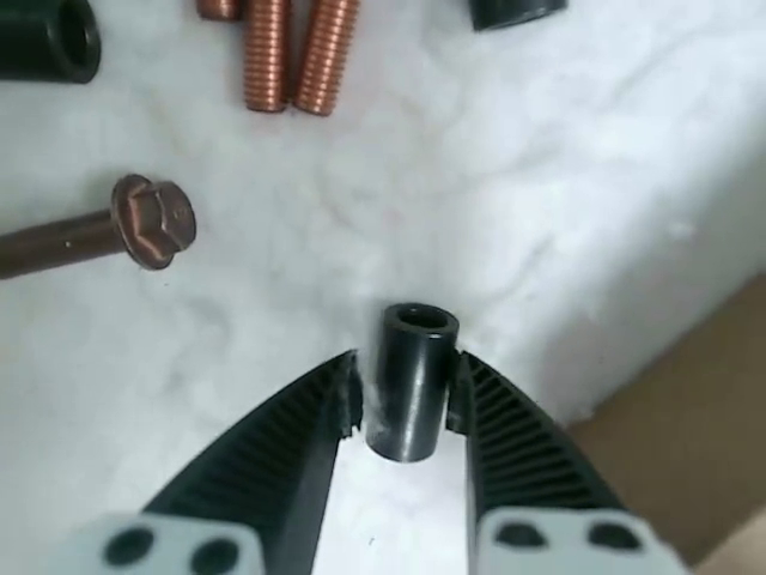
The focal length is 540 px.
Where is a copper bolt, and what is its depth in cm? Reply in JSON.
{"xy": [147, 222], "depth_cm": 11.6}
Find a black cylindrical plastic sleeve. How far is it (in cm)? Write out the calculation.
Pixel: (415, 356)
Edge pixels: (396, 461), (425, 305)
Apparent span = √((425 − 396)² + (461 − 305)²) = 159 px
Actual span ≈ 3.8 cm
Distance from the camera = focal length × actual span / apparent span = 540 × 3.8 / 159 = 12.9 cm
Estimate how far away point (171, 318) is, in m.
0.135
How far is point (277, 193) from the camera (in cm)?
12.6
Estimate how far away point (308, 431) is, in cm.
10.4
